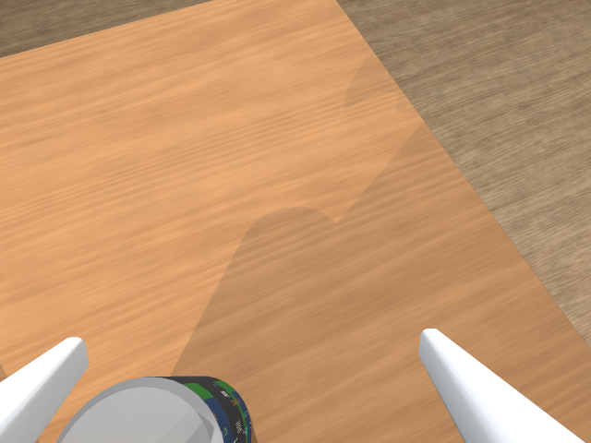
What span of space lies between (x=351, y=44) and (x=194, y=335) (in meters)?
0.337

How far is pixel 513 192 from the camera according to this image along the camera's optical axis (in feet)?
4.198

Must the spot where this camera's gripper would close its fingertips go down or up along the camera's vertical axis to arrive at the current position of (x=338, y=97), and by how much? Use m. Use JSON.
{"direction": "up", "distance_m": 0.165}

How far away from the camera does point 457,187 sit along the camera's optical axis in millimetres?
320

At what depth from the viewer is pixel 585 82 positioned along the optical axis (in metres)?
1.495

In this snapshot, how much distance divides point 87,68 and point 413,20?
1.664 m

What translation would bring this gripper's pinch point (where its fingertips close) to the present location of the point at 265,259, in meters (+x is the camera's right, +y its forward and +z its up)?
(-0.013, 0.184, 0.007)

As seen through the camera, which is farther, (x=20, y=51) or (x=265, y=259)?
(x=20, y=51)

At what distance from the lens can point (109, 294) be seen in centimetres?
27.8

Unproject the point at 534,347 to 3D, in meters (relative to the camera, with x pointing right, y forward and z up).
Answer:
(0.180, 0.266, -0.095)

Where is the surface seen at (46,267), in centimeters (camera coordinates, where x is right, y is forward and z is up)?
(-20.2, 28.6, -3.7)

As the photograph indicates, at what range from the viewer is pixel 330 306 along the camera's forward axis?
0.276 meters

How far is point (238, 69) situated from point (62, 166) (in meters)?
0.196

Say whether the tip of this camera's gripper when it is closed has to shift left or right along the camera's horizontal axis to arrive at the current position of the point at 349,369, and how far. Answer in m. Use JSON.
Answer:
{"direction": "right", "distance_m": 0.051}

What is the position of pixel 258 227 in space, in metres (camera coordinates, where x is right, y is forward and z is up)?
(-0.032, 0.302, -0.005)

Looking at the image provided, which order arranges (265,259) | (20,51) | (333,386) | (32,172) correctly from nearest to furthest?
(333,386) → (265,259) → (32,172) → (20,51)

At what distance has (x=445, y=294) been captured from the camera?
0.921 ft

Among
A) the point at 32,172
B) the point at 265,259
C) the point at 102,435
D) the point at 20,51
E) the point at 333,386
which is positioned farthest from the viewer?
the point at 20,51

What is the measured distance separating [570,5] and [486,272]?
2111 millimetres

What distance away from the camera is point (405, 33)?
62.98 inches

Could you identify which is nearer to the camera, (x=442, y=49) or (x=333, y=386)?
(x=333, y=386)

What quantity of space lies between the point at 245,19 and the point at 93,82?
179 mm

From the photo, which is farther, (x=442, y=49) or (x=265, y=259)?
(x=442, y=49)

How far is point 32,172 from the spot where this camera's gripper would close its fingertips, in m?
0.323

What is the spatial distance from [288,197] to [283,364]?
0.138 meters

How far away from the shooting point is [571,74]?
4.965 ft

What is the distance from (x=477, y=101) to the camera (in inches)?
56.93
